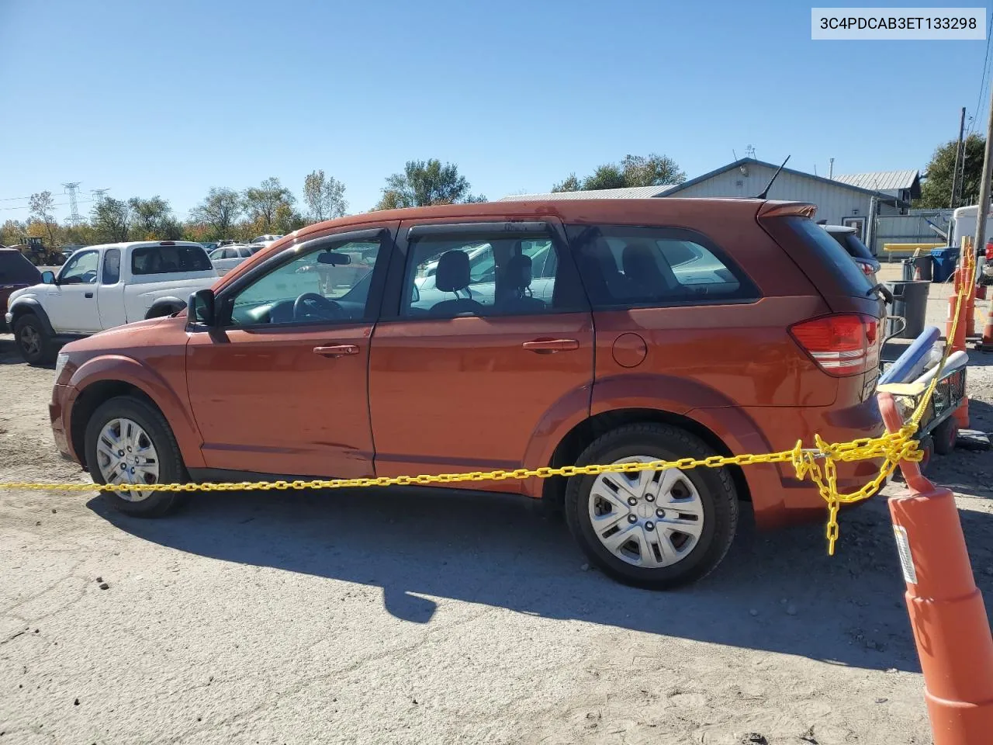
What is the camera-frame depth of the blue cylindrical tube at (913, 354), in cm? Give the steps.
Edge pixels: (880, 385), (938, 327)
Actual span across the view ≈ 35.2 cm
Apparent span = sqrt((938 - 880)^2 + (385 - 327)^2) = 82 px
Focal length ≈ 760 px
Distance = focal length * actual span / apparent span = 760 * 35.2 / 82 = 326.2 cm
